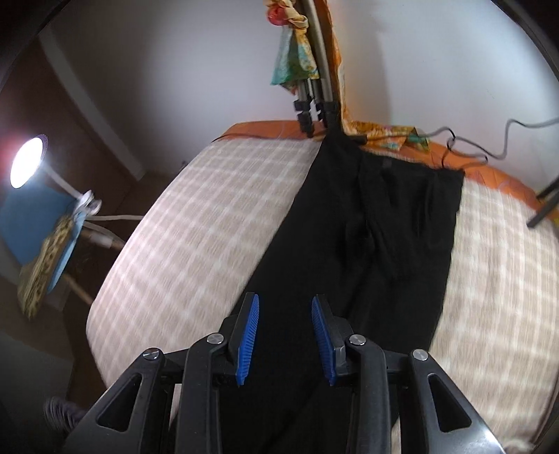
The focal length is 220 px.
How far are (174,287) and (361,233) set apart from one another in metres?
0.244

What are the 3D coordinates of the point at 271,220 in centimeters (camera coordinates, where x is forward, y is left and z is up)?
(26.9, 0.9, 2.7)

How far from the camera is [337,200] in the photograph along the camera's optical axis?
0.239 metres

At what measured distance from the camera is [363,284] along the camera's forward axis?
18.6cm

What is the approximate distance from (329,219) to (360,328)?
120 millimetres

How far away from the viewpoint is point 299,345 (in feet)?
0.579

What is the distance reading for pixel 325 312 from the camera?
3.74 inches

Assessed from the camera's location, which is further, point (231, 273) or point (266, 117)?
point (266, 117)

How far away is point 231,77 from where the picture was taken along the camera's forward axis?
1.176 feet

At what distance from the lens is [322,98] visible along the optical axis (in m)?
0.269

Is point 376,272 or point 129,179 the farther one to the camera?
point 129,179

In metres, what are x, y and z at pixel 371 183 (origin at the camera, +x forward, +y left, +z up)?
(0.237, -0.113, 0.071)

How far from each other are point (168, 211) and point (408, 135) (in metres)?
0.447

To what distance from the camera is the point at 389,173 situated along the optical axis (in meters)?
0.246

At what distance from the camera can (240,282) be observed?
23.6cm

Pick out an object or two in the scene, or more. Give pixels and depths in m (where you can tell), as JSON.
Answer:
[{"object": "trousers", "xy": [383, 217], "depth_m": 0.206}, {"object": "lamp", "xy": [28, 164]}, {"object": "tripod", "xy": [330, 109], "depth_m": 0.277}]

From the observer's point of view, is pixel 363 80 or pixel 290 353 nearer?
pixel 290 353

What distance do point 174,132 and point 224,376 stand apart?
2.828 ft
